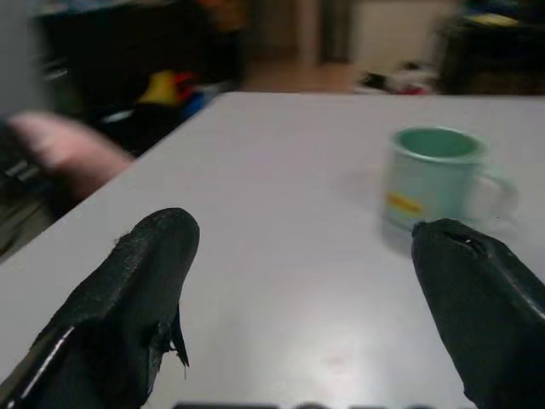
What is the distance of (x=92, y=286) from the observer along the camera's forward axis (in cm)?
6.2

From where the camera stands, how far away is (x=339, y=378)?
0.678ft

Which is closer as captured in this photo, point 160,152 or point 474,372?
point 474,372

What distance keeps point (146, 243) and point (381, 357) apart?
0.193 meters

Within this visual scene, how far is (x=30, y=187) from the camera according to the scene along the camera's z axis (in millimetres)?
553

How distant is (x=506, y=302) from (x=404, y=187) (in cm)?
25.3

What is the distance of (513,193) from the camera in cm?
34.9

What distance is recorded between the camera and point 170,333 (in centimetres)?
8.4

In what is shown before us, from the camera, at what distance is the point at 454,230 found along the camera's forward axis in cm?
8.3

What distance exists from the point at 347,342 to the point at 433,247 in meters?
0.161

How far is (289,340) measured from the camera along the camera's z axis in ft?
0.756

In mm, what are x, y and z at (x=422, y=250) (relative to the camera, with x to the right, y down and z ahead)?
(40, 12, 94)

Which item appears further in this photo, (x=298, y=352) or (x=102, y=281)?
(x=298, y=352)

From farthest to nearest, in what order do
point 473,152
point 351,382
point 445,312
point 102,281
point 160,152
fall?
point 160,152 → point 473,152 → point 351,382 → point 445,312 → point 102,281

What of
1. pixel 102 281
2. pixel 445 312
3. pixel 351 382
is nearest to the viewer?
pixel 102 281

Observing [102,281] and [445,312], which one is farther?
[445,312]

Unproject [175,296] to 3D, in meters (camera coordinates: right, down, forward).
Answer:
(-0.025, 0.023, 0.085)

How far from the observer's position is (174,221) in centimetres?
8.5

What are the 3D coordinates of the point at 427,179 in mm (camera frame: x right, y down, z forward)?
(125, -21, 285)

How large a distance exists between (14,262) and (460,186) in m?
0.396

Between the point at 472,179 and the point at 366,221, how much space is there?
0.099 m

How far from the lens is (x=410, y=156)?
287mm

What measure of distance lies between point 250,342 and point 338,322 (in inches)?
2.44
